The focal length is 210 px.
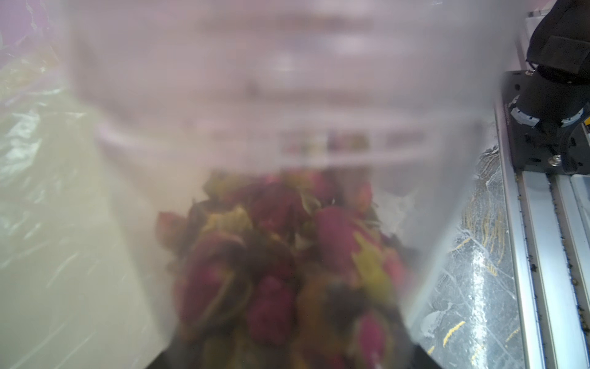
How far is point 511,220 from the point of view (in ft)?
0.810

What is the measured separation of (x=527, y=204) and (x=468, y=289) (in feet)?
0.434

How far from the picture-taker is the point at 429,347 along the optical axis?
20.4 cm

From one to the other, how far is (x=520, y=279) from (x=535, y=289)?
1.2 centimetres

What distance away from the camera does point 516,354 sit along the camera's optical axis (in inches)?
7.38

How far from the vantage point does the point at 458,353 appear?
19.7cm

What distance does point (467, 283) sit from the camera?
8.83 inches

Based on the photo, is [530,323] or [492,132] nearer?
[530,323]

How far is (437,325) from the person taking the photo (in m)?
0.212

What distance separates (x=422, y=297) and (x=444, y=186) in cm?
14.6

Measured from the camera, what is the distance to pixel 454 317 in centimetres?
21.2

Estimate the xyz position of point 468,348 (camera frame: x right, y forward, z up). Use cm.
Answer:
(16.8, 19.7, -14.9)

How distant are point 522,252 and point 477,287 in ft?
0.216

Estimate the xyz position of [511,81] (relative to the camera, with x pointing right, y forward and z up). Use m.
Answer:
(0.367, 0.346, 0.156)

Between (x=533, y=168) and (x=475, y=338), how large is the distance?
221 mm

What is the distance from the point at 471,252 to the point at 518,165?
5.51 inches

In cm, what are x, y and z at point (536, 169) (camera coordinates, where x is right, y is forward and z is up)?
(31.8, 26.9, 1.4)

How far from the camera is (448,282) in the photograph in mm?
228

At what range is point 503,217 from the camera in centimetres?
25.0

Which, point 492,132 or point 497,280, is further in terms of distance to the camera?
point 492,132
